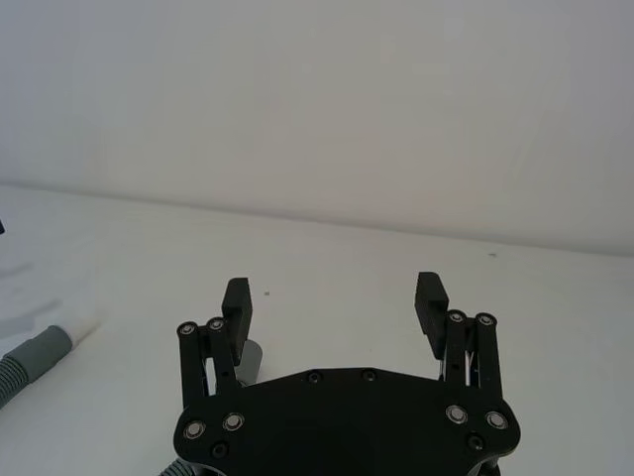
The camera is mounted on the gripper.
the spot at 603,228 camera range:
19.6 inches.
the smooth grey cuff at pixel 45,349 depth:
12.2 inches.
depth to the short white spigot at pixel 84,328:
14.1 inches.
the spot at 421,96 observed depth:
17.5 inches.
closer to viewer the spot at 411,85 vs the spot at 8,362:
The spot at 8,362.
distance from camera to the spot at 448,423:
4.1 inches.
